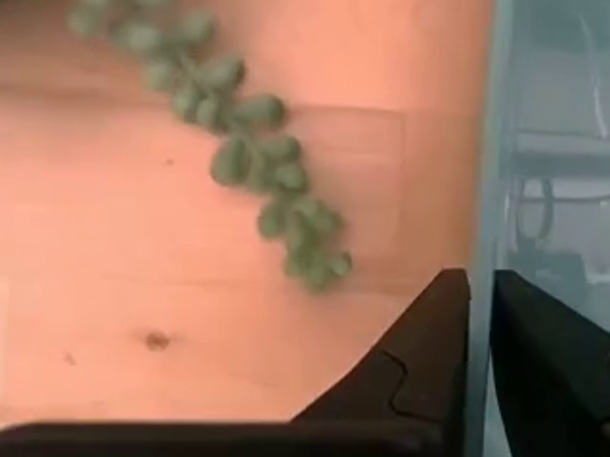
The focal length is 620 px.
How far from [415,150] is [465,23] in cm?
3.6

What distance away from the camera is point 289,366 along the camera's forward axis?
0.160 m

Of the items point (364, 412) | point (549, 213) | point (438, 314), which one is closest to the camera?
point (364, 412)

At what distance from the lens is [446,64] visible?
15.5 cm

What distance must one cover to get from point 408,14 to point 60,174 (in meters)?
0.095

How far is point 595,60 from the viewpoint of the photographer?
0.488 ft

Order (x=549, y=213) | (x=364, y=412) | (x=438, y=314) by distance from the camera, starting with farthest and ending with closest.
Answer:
1. (x=549, y=213)
2. (x=438, y=314)
3. (x=364, y=412)

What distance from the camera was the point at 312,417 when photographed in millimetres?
62

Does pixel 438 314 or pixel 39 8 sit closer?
pixel 438 314

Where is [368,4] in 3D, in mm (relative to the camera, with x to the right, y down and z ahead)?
(16, -58, 156)

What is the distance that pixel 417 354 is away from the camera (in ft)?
0.239

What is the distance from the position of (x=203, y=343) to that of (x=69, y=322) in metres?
0.032

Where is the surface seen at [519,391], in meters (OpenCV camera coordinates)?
(0.029, 0.022, 0.081)

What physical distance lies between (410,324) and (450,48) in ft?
0.319

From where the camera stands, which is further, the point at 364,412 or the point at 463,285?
the point at 463,285

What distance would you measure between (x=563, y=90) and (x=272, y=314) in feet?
0.307

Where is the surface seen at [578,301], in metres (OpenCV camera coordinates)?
(0.070, 0.019, 0.150)

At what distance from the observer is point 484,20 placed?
0.508 feet

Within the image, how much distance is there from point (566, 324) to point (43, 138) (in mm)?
133

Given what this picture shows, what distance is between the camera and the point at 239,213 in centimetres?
15.9

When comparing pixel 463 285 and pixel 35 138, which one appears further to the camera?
pixel 35 138

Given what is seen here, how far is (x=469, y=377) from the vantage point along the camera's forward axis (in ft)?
0.264

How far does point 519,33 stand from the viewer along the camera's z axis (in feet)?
0.496
